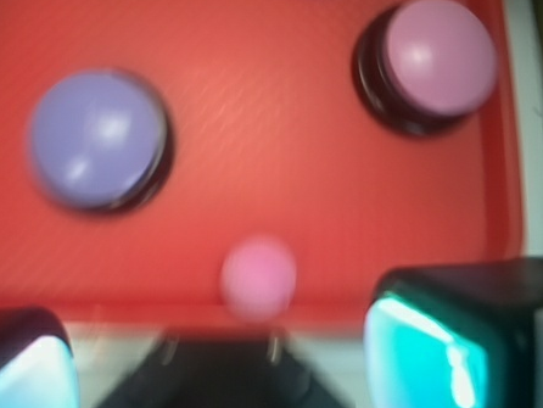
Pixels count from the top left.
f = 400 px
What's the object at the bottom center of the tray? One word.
Ball
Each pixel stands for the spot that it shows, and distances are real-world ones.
How far off is point (x=508, y=217) from point (x=381, y=174)? No need to be exact. Spell it out.
Eighty millimetres.
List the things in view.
Red tray, two round buttons, pink ball, gripper fingers
Give the 3D distance separating point (x=223, y=179) and the ball at (x=258, y=277). No need to be exact. Spell it out.
Sixty-five millimetres.
Give me the range from the camera to point (x=508, y=217). No need to be exact. Spell it out.
Two hundred fifty-five millimetres.
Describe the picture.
A blurry view from above shows a red tray holding a purple-topped button, a pink-topped button and a small pink ball, with gripper parts along the bottom edge.
